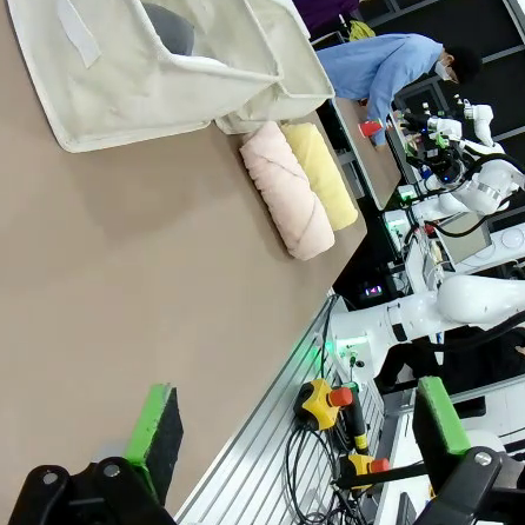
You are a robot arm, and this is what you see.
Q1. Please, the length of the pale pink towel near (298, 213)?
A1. 207 mm

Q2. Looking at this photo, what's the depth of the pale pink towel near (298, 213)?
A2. 630 mm

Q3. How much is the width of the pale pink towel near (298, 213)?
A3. 73 mm

